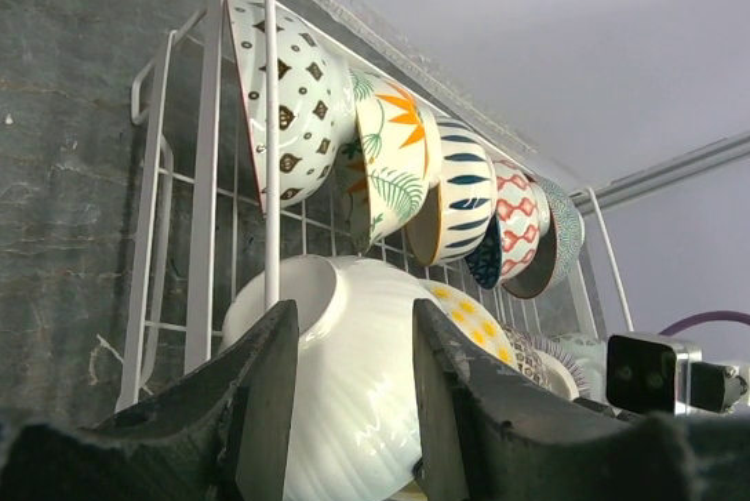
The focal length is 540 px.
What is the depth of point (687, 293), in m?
0.806
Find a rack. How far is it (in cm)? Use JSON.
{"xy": [320, 236], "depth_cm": 42.4}
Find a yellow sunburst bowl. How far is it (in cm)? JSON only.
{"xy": [388, 170], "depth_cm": 29.6}
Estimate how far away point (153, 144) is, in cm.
27.8
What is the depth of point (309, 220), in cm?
41.7
